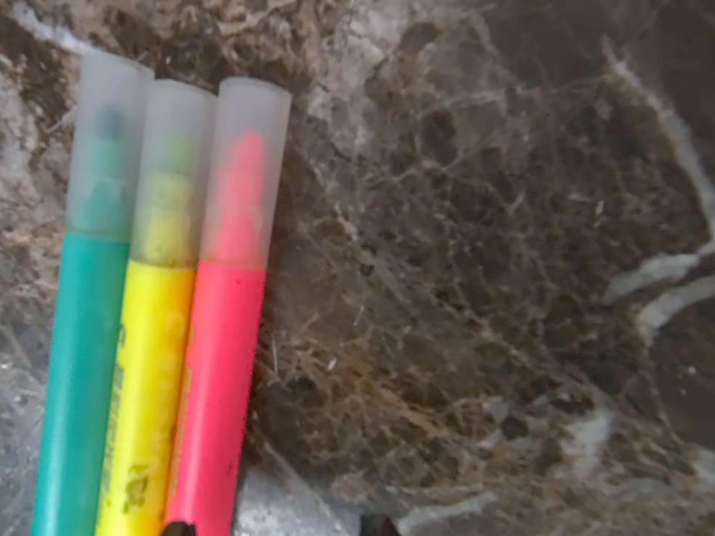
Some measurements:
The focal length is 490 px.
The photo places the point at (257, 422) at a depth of 11.6 cm.
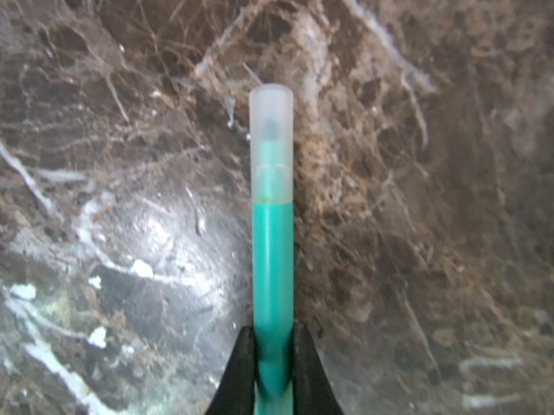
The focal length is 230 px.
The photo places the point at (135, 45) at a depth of 8.8 cm.
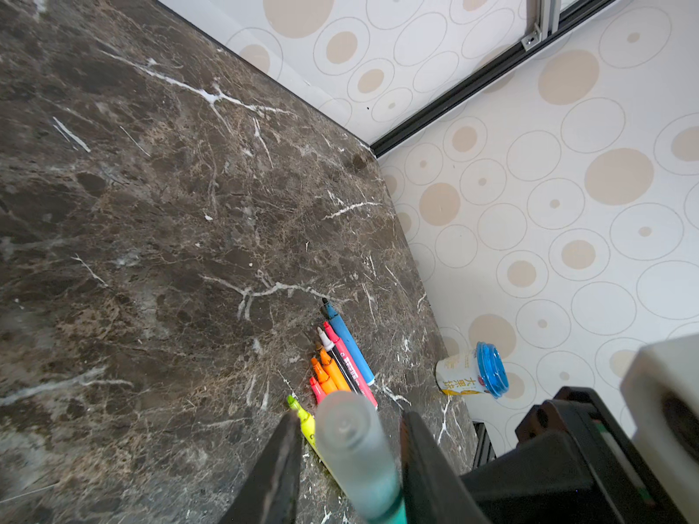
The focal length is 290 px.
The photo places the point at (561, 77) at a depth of 63.0 cm.
